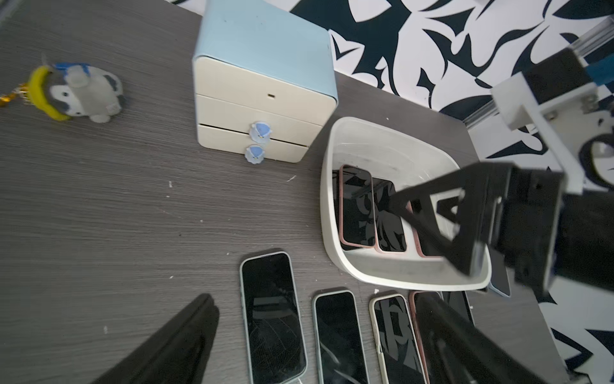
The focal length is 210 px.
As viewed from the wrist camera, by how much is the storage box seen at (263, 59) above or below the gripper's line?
9.8 centimeters up
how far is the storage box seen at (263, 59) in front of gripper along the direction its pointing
22.1 centimeters
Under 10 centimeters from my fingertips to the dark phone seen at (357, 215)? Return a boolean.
false
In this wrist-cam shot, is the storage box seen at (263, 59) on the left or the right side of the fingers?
left
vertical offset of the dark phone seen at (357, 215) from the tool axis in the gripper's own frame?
13.7 centimeters down
